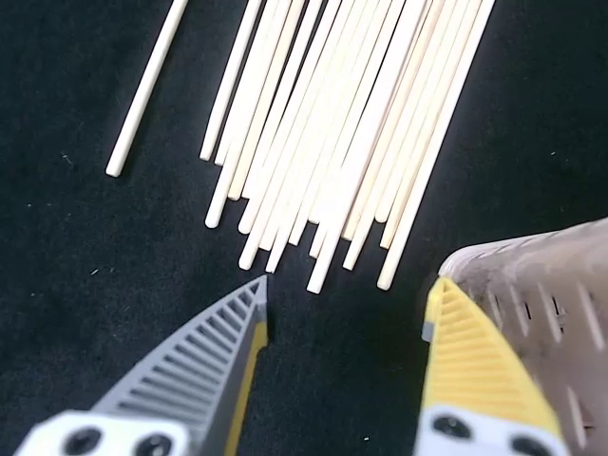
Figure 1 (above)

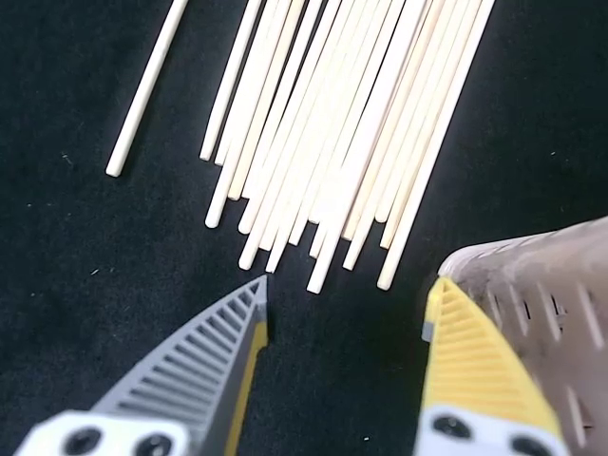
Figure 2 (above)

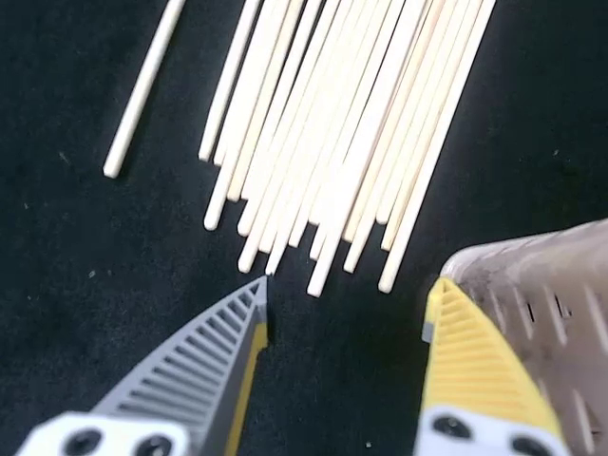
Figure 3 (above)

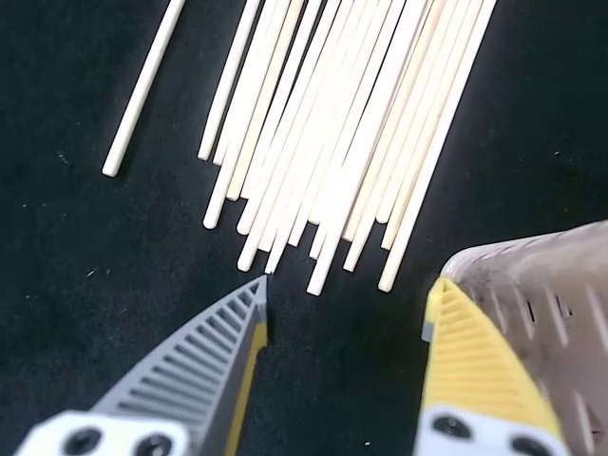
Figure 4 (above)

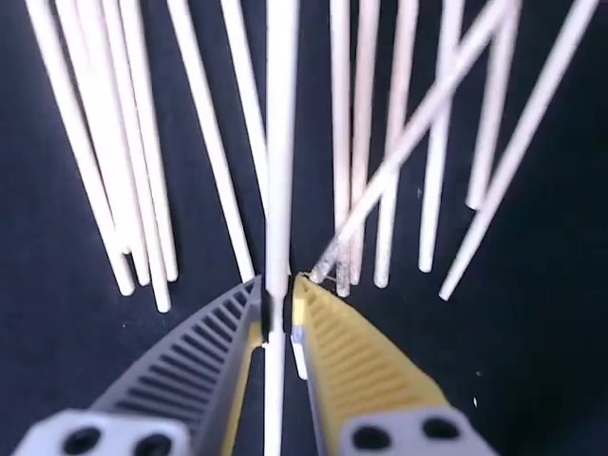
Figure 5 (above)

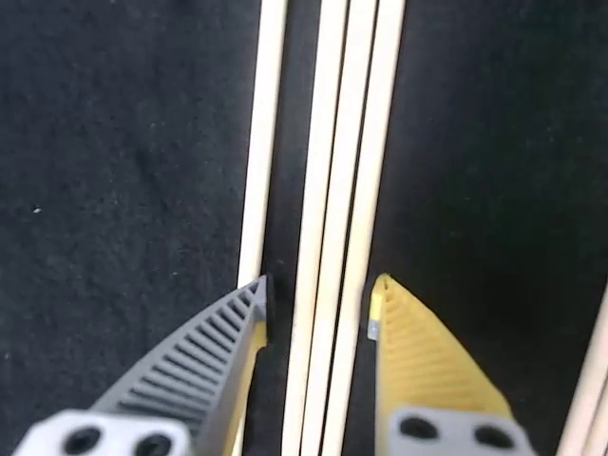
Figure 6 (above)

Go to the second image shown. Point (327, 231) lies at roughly 188 mm from the camera.
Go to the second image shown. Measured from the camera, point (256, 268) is 188 mm away.
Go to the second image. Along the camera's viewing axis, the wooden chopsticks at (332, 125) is 197 mm out.
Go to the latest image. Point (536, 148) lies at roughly 129 mm from the camera.
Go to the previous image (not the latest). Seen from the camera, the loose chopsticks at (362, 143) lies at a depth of 150 mm.
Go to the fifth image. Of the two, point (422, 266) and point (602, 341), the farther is point (602, 341).
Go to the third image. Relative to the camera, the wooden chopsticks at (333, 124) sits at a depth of 194 mm.
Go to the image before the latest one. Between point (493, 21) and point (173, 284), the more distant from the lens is point (173, 284).
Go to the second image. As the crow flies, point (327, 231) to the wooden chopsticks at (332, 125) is 50 mm.
